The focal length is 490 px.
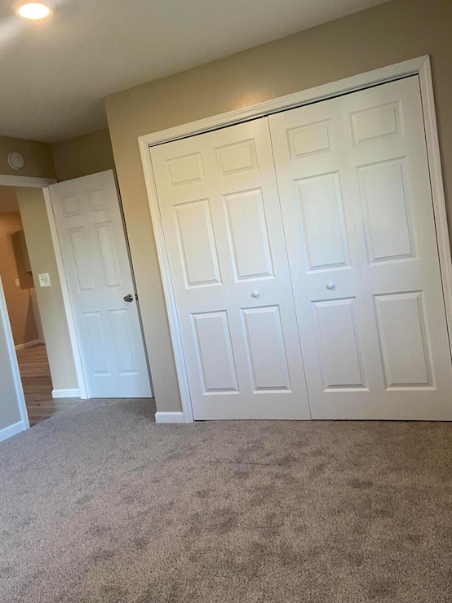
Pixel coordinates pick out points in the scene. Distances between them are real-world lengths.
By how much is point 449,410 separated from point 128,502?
186cm

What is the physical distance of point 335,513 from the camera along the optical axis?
2.10 meters

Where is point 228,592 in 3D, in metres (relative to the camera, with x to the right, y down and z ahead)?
(0.01, 1.02, 1.73)

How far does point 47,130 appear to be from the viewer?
13.5ft

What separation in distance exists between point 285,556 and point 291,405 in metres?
1.43

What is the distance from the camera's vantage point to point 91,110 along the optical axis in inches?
147

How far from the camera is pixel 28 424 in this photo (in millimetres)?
4022

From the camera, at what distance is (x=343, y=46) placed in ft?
9.12

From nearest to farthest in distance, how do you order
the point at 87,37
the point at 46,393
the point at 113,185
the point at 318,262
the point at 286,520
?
the point at 286,520 → the point at 87,37 → the point at 318,262 → the point at 113,185 → the point at 46,393

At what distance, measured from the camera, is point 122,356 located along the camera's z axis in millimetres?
4455

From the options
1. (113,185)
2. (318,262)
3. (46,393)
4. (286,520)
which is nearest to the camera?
(286,520)

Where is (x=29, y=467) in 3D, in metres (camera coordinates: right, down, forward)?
(-1.25, 1.06, 3.16)

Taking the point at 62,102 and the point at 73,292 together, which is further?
the point at 73,292

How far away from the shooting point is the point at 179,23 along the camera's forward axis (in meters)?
2.51

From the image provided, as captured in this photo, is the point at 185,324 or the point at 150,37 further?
the point at 185,324

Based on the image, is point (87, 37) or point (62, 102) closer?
point (87, 37)

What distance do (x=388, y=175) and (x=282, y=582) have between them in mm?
2124

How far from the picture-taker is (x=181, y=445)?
314cm

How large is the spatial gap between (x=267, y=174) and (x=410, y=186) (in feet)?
2.81

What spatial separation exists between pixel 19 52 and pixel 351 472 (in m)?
2.73

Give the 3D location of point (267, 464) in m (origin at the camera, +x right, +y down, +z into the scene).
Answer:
(0.22, 0.88, 2.68)

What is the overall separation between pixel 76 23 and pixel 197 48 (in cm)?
76

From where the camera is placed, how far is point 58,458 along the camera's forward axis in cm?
326
